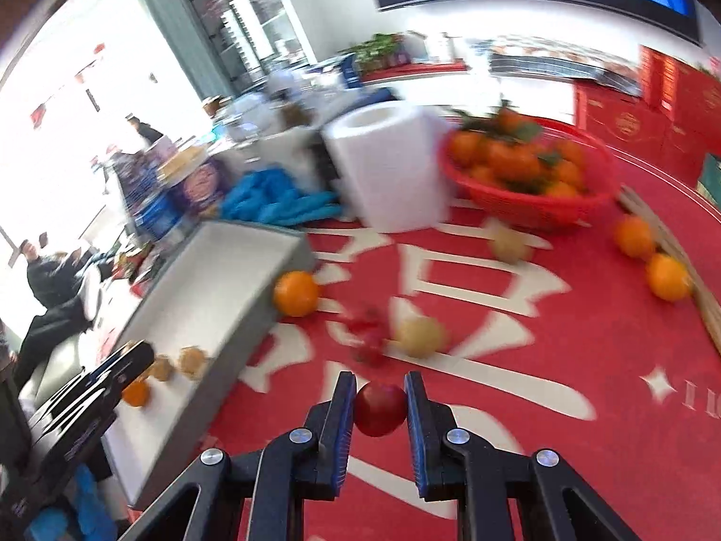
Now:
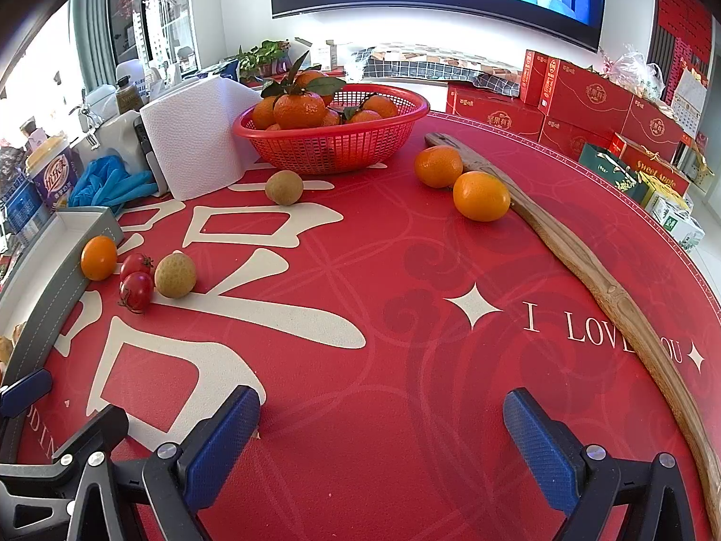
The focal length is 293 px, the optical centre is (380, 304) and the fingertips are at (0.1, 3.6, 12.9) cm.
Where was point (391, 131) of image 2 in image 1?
[600, 198]
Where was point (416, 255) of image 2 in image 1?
[621, 332]
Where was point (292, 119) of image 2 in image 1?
[508, 170]
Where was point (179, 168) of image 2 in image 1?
[383, 202]
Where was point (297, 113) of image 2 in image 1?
[514, 165]
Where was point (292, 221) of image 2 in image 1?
[518, 283]
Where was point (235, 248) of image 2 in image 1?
[467, 307]
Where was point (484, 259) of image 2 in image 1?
[666, 340]
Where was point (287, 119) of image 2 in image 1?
[503, 168]
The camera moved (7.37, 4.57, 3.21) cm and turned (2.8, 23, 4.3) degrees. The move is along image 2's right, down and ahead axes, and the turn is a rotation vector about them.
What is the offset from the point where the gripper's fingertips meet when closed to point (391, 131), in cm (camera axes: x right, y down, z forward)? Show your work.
Same point in image 1: (600, 198)
Lens distortion: noticeable, but triangulation still works here
Corrected for the turn = (600, 198) rotated by (-2.8, -23, -4.3) degrees = (445, 221)
Disparity in y = 221 - 131 = 90 px
Pixels from centre = 221 - 304 = -83 px
Depth = (focal length * move down - pixels from centre * move ahead) / disparity = (293 * 4.57 - (-83) * 3.21) / 90 = (1339.01 - (-266.43)) / 90 = 1605.44 / 90 = 17.8 cm
Right of the camera: about 0.7 cm
Down from the camera: about -12.0 cm
From the fingertips = (right, down, depth) - fingertips = (0.7, -12.0, 17.8) - (0.1, 3.6, 12.9) = (0.6, -15.6, 4.9) cm
Between the fingers? no
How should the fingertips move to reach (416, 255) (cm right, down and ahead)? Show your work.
Same point in image 1: (621, 332)
Lens distortion: noticeable, but triangulation still works here
Corrected for the turn = (621, 332) rotated by (-2.8, -23, -4.3) degrees = (469, 329)
Disparity in y = 329 - 255 = 74 px
Pixels from centre = 329 - 304 = 25 px
Depth = (focal length * move down - pixels from centre * move ahead) / disparity = (293 * 4.57 - 25 * 3.21) / 74 = (1339.01 - 80.25) / 74 = 1258.76 / 74 = 17.0 cm
Right of the camera = (x - centre x) * depth / focal length = (416 - 380) * 17.0 / 293 = 2.1 cm
Down from the camera = (y - centre y) * depth / focal length = (255 - 304) * 17.0 / 293 = -2.8 cm
From the fingertips = (right, down, depth) - fingertips = (2.1, -2.8, 17.0) - (0.1, 3.6, 12.9) = (2.0, -6.4, 4.1) cm
Between the fingers? no
